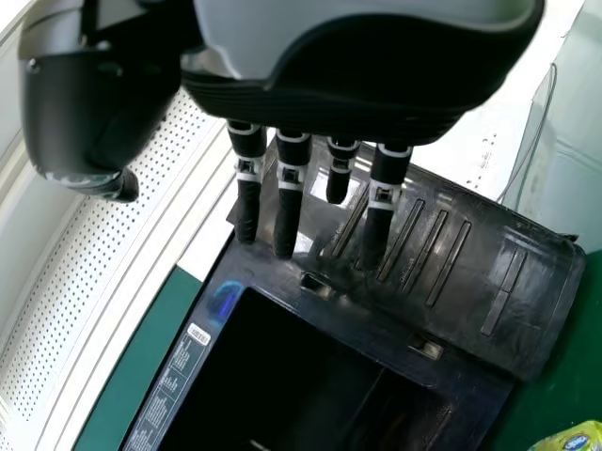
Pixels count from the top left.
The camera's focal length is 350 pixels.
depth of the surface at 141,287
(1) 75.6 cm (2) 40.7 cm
(1)
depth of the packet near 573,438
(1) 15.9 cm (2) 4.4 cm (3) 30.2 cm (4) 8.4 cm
(4)
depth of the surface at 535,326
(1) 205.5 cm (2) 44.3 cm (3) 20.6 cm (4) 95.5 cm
(3)
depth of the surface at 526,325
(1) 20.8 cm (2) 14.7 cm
(1)
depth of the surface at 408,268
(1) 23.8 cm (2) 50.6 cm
(1)
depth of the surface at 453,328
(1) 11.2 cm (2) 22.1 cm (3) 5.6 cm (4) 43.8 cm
(2)
